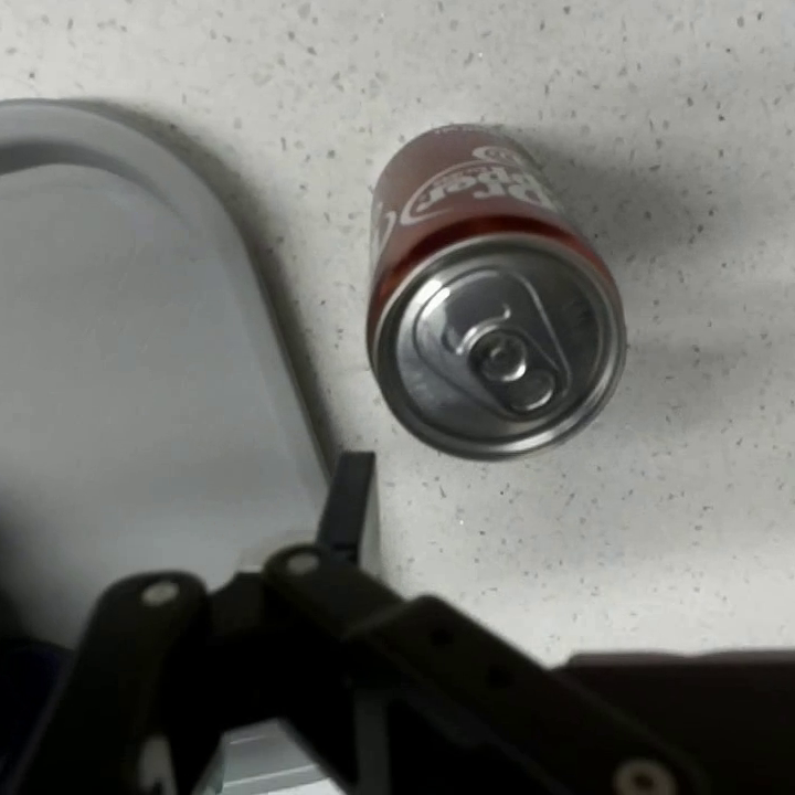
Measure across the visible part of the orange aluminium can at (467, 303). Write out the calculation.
True span ≈ 4.9 cm
Edges: (374, 369), (576, 228)
Apparent span = √((576 - 374)² + (369 - 228)²) = 246 px
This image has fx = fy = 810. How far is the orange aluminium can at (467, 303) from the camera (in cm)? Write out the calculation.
Depth = focal length · true span / apparent span = 810 · 4.9 / 246 = 16.1 cm
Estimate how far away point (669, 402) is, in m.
0.30
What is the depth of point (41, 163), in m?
0.24
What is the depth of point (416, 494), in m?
0.32
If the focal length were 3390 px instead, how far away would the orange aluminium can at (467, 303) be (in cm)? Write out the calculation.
Depth = focal length · true span / apparent span = 3390 · 4.9 / 246 = 67.5 cm
